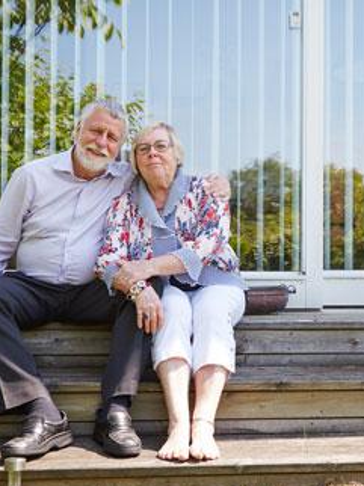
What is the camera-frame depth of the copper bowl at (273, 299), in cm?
267.6
